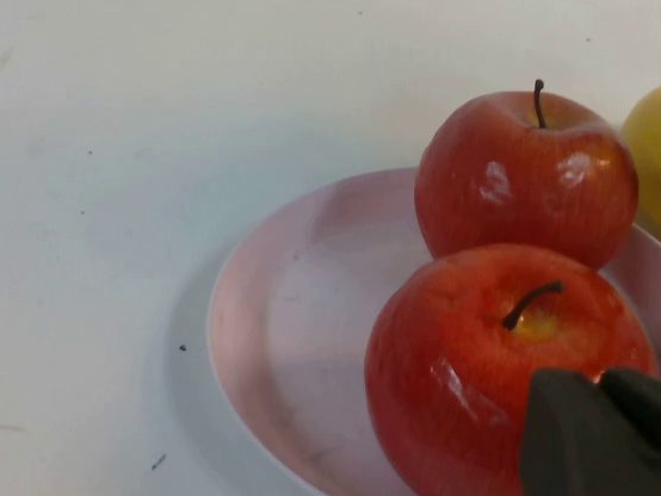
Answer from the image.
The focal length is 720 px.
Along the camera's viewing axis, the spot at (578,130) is 25.2 cm out.
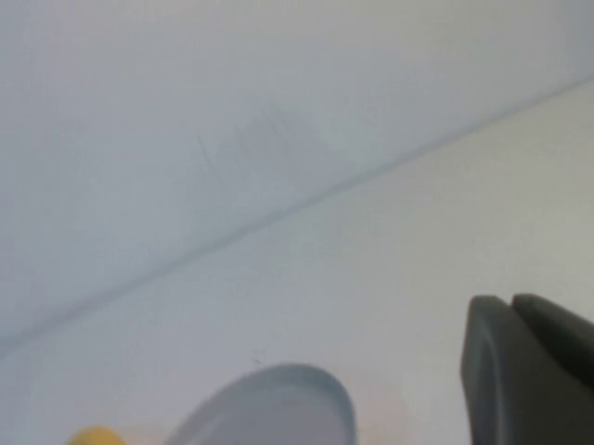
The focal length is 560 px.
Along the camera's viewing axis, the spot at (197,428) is 46.4 cm out.
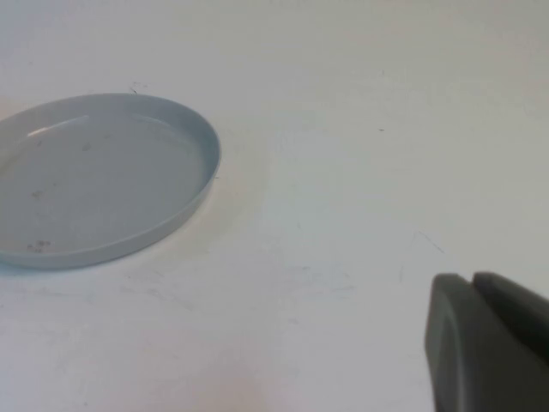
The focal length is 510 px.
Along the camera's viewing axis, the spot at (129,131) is 41.5 cm out.
